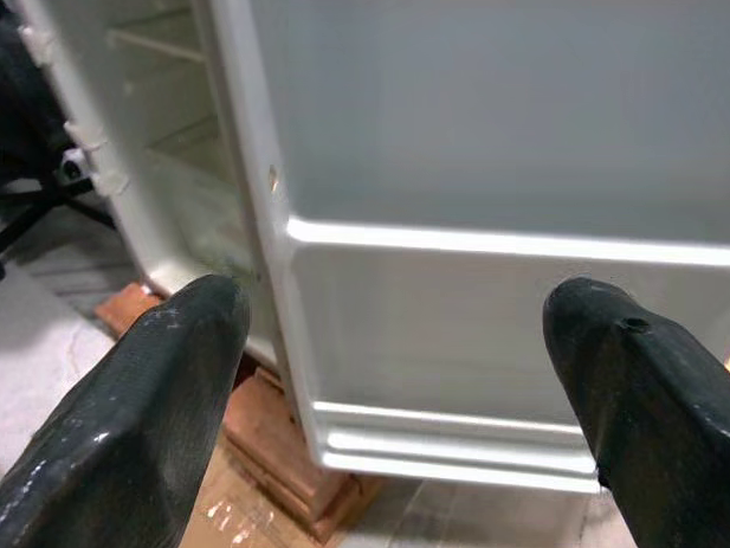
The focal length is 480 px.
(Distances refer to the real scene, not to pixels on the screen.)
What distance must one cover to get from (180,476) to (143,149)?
0.803 metres

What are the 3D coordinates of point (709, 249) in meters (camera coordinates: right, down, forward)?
(0.249, -0.018, 0.342)

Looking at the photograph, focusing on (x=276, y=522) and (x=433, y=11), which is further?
(x=276, y=522)

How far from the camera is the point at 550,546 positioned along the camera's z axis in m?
0.773

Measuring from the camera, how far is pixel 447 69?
1.000ft

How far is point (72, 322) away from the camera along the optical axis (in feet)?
3.721

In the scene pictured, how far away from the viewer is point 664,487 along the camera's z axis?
0.065 metres

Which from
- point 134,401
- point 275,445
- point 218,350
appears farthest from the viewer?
point 275,445

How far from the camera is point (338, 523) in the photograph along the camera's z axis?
79.0 centimetres

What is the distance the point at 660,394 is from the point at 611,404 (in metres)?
0.012

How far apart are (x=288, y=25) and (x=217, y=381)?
25.3cm

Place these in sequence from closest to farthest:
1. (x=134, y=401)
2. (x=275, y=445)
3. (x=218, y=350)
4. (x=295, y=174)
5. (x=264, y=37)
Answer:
(x=134, y=401) < (x=218, y=350) < (x=264, y=37) < (x=295, y=174) < (x=275, y=445)

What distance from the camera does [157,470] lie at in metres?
0.063

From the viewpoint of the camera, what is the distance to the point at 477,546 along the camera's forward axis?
0.776 m

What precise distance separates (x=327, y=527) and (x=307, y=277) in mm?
560

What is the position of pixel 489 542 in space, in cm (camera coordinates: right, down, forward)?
(20.5, 44.2, 77.9)

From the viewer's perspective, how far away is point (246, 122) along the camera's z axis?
29.1 cm

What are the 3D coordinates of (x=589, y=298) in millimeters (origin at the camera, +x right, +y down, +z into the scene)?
(43, 5, 91)

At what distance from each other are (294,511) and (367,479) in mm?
130

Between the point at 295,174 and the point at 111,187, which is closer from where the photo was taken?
the point at 295,174

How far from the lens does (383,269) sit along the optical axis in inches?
15.16

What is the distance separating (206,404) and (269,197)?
0.261m

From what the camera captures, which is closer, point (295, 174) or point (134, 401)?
point (134, 401)
